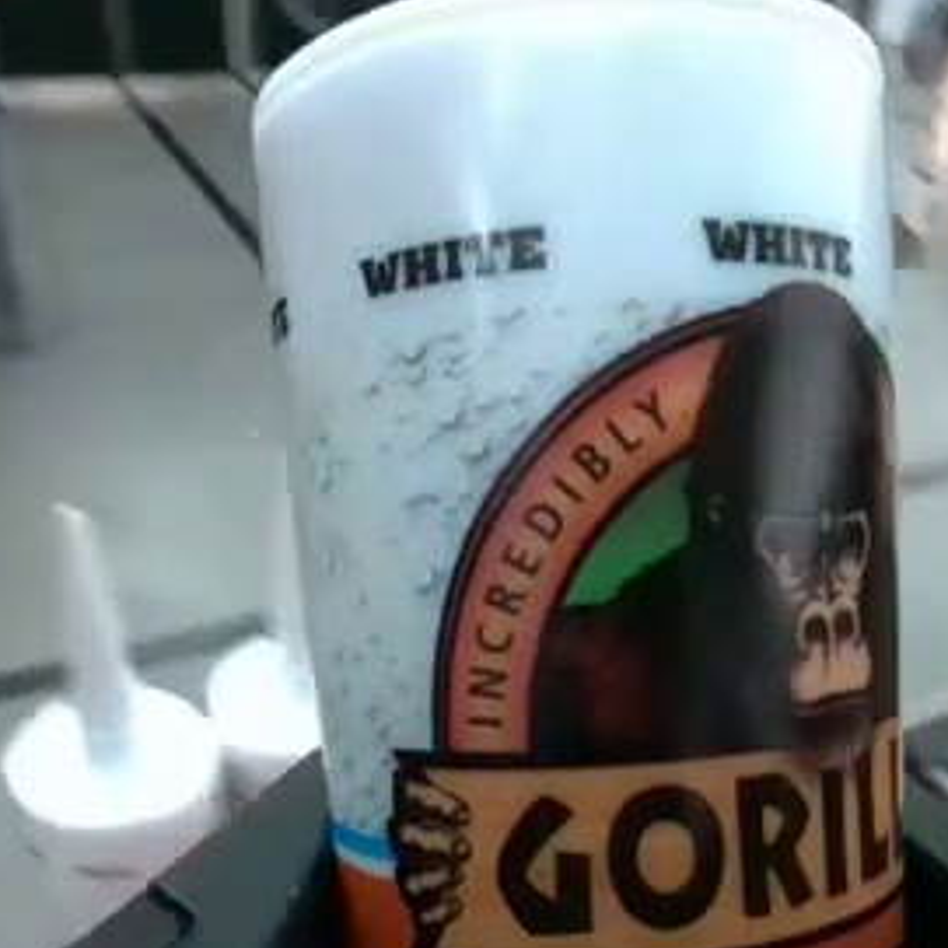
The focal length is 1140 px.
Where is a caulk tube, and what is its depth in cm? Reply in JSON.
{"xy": [575, 204], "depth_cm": 6.8}
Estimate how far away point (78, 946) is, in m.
0.07
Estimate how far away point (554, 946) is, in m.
0.07
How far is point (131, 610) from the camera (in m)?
2.04
